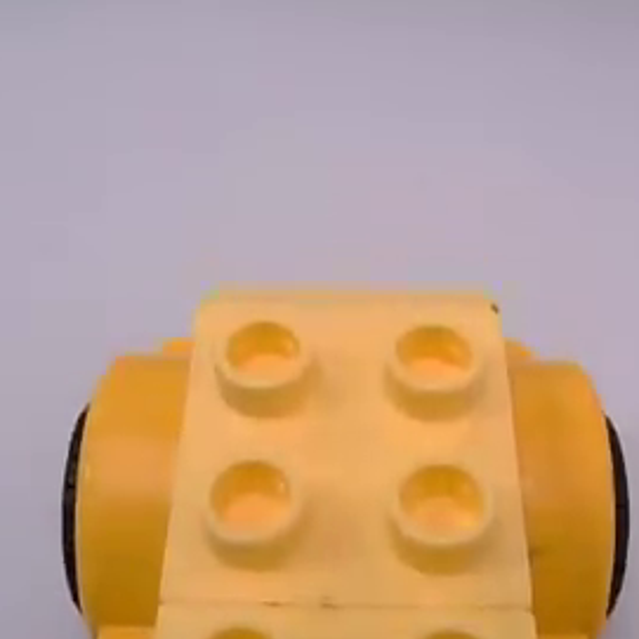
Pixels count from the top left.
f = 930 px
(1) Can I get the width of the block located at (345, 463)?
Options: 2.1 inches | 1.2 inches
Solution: 1.2 inches
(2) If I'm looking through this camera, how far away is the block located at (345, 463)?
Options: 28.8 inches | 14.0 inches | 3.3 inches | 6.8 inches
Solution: 3.3 inches
